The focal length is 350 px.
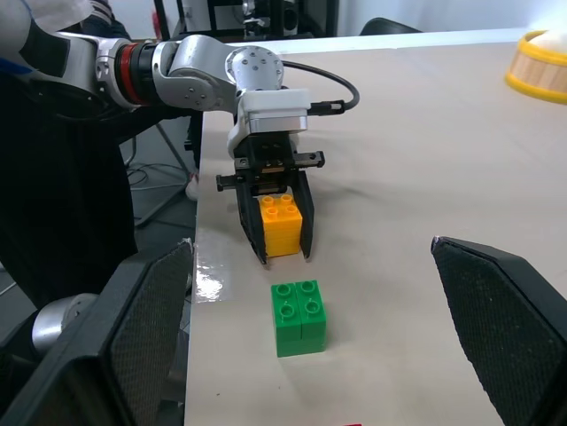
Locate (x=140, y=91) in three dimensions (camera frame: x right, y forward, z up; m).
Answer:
(-0.131, 0.330, 0.115)

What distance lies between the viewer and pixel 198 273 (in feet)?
0.904

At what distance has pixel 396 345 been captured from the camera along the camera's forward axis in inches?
8.81

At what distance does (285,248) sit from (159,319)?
0.210 m

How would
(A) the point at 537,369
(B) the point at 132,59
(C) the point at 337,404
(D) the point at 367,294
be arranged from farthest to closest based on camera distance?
1. (B) the point at 132,59
2. (D) the point at 367,294
3. (C) the point at 337,404
4. (A) the point at 537,369

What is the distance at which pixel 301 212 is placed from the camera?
0.281 meters

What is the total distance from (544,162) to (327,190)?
0.251 meters

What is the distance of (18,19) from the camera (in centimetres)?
26.5

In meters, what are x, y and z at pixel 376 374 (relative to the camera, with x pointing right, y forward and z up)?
(0.060, 0.210, -0.097)

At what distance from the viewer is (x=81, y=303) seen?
0.409 meters

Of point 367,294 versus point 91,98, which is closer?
point 367,294

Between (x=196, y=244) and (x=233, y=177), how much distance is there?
6.6 cm

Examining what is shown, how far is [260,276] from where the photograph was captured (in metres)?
0.272

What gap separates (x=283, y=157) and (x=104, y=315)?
0.754ft

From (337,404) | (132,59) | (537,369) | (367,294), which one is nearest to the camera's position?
(537,369)

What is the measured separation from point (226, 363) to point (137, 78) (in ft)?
0.858

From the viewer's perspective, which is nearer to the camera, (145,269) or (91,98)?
(145,269)

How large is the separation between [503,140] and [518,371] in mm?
445

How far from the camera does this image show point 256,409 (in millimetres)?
197

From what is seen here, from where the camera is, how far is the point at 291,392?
204mm

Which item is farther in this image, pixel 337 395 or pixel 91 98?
pixel 91 98

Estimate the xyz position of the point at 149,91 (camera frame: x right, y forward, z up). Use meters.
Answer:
(-0.122, 0.329, 0.115)

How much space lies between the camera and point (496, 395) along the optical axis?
73 mm
